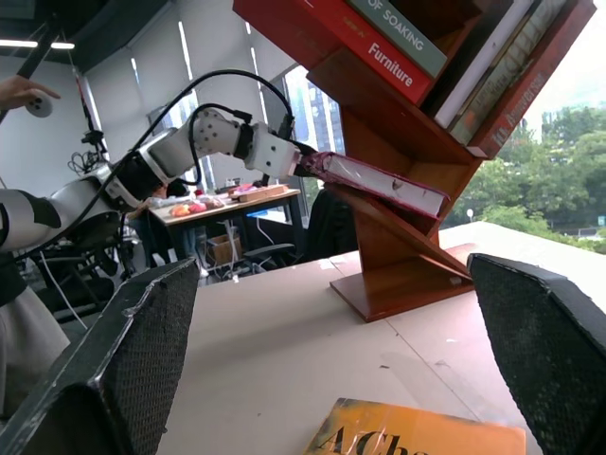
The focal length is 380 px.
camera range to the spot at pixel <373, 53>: 0.403 m
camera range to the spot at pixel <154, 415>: 0.072 m
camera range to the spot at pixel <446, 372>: 0.372 m
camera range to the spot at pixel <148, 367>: 0.069 m
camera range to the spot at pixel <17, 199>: 0.382 m
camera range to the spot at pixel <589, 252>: 0.585 m
